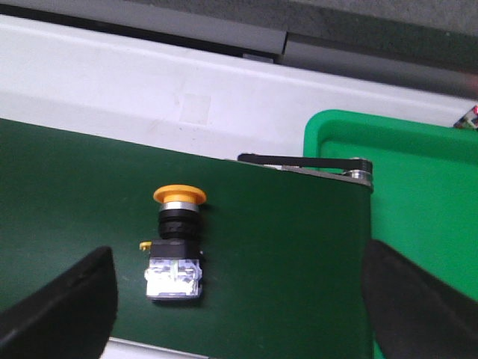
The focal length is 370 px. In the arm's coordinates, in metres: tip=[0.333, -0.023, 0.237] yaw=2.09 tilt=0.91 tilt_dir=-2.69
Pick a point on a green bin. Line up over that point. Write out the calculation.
Green bin: at (418, 188)
Where the gripper would land: (227, 338)
Gap right in the picture ≈ 0.201 m
Gap up in the picture ≈ 0.152 m
Picture right, in the arm's axes = (cos(yaw), sin(yaw)) = (cos(2.09), sin(2.09)) = (-0.496, 0.868)
Picture up, in the arm's axes = (-sin(yaw), cos(yaw)) = (-0.868, -0.496)
Move = gap right × picture right + gap up × picture up = 0.201 × (-0.496, 0.868) + 0.152 × (-0.868, -0.496) = (-0.232, 0.099) m
Target = tip + move = (0.333, -0.023) + (-0.232, 0.099) = (0.101, 0.076) m
Distance to move = √((-0.232)² + 0.099²) = 0.252 m
Lined up before moving (within 0.02 m)? 0.252 ≥ 0.02, so no
